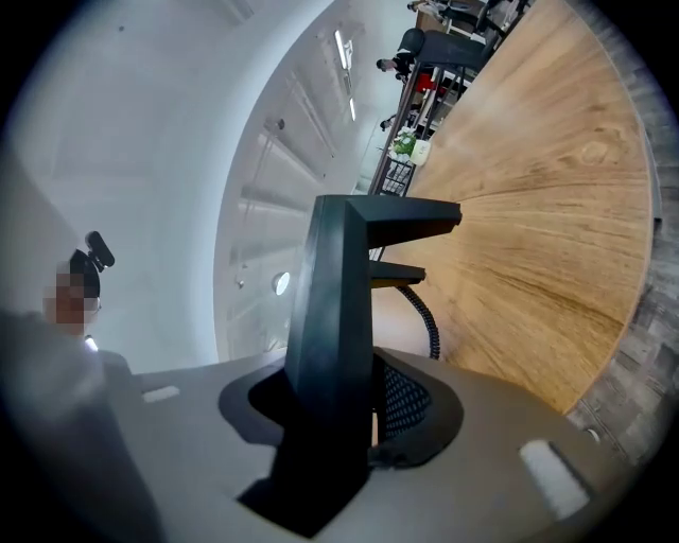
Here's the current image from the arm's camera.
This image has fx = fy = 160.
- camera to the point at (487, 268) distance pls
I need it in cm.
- Roughly 17.8 centimeters.
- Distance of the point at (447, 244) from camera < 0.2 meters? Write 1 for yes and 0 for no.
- 0
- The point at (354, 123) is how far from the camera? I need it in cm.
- It's about 470.6 centimeters away.
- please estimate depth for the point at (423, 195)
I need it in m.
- 0.580 meters.
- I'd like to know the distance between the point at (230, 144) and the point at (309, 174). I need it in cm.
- roughly 469.0 centimeters
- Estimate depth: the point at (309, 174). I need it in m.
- Somewhere near 5.081 meters.
